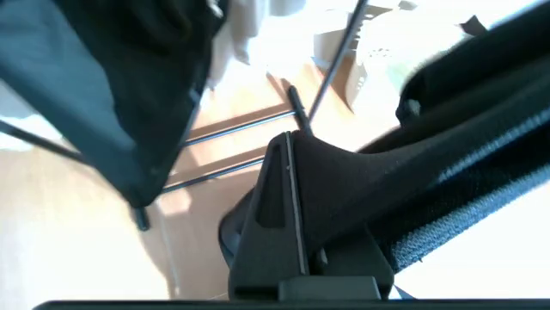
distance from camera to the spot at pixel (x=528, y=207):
4.0 ft
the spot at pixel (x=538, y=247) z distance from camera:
3.8 ft
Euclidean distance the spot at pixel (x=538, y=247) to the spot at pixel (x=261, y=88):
4.4 ft
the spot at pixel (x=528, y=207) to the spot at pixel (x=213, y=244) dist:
4.5 ft
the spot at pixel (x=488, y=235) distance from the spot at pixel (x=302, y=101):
3.2 ft
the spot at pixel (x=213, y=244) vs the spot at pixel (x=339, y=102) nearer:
the spot at pixel (x=213, y=244)
